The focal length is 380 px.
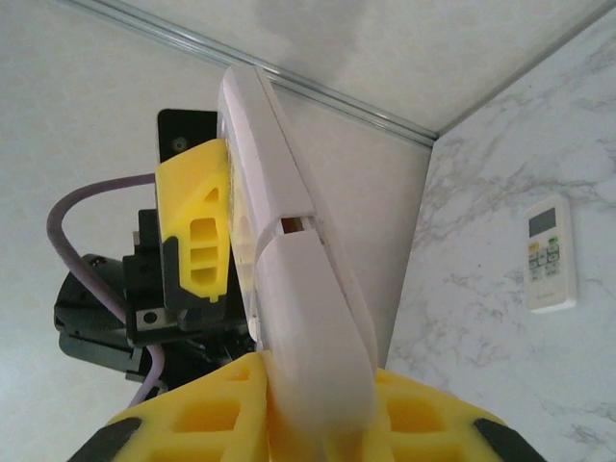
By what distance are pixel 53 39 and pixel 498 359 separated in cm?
94.1

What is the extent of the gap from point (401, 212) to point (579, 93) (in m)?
0.425

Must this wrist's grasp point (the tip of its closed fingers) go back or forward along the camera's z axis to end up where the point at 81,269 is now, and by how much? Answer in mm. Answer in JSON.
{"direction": "forward", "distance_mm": 99}

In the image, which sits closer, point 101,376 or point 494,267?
point 494,267

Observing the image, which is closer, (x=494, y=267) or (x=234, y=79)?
(x=234, y=79)

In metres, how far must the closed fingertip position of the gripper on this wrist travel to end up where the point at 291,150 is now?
0.057

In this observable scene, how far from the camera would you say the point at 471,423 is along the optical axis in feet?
0.203

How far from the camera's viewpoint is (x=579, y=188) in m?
0.420

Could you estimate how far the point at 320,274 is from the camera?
7.0 centimetres

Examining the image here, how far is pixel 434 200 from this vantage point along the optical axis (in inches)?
29.52

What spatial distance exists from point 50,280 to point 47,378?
164 mm

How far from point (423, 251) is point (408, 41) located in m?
0.374

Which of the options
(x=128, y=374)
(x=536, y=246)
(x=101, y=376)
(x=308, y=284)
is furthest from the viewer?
(x=101, y=376)

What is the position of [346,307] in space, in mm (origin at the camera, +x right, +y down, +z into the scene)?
(7, 13, 67)

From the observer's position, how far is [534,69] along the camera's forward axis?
571 millimetres

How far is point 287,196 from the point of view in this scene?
84 mm

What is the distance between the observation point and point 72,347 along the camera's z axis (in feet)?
0.836

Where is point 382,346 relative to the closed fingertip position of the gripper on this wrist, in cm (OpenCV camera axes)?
(15.3, 19.4, 68.4)

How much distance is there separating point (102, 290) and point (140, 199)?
0.577 meters

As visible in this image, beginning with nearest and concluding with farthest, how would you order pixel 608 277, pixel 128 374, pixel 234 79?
pixel 234 79 < pixel 128 374 < pixel 608 277

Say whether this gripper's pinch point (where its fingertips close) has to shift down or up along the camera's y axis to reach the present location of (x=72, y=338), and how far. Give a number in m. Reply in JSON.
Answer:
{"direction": "down", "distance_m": 0.033}

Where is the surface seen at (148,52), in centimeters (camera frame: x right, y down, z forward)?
(-32.8, -37.5, 77.5)

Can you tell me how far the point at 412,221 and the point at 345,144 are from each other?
23.0 centimetres

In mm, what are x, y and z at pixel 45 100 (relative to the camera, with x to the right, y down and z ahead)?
(-494, -252, 707)

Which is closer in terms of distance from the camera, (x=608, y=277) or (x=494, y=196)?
(x=608, y=277)

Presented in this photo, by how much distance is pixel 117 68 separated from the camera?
0.754m

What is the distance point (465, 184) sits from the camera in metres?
0.658
